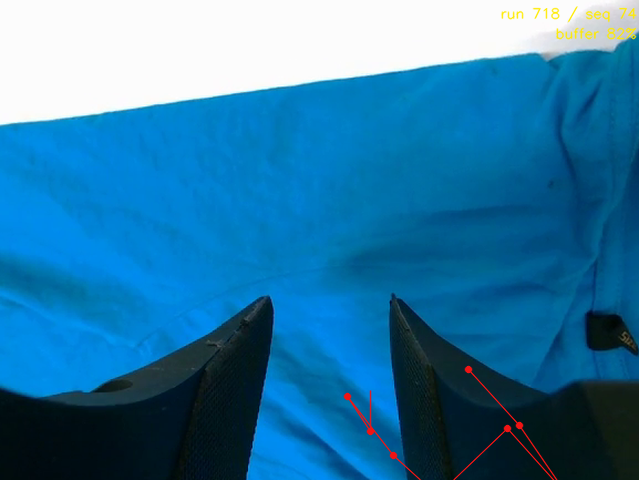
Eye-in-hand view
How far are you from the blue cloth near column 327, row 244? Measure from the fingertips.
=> 1.9 in.
